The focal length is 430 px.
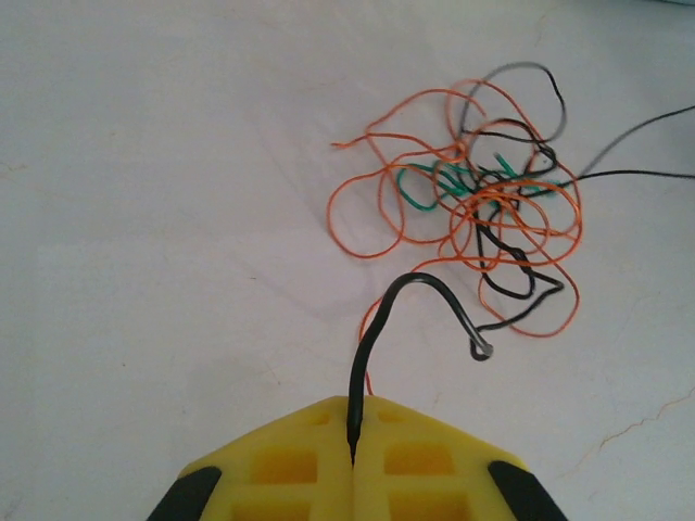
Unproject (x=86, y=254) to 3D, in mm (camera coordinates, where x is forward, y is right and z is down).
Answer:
(199, -123, -3)

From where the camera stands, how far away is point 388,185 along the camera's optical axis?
25.0cm

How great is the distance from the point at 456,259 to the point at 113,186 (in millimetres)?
186

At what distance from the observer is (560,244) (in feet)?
0.896

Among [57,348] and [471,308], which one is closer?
[57,348]

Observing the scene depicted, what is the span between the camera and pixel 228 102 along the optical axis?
237mm

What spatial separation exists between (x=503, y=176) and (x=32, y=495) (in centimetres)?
29.0

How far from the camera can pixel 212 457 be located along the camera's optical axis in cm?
6.9

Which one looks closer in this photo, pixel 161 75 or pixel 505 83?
pixel 161 75

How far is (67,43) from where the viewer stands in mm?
222

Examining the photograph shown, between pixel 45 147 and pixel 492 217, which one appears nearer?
pixel 45 147

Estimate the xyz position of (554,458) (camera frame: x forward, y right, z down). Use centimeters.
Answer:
(23.5, 11.5, 11.0)

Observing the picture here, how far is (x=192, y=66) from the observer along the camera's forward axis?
23.7 centimetres

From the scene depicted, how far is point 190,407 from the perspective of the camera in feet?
0.638

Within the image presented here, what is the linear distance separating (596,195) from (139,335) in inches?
11.60

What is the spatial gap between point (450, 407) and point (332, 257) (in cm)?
10.1

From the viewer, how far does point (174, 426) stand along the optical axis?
0.191 meters
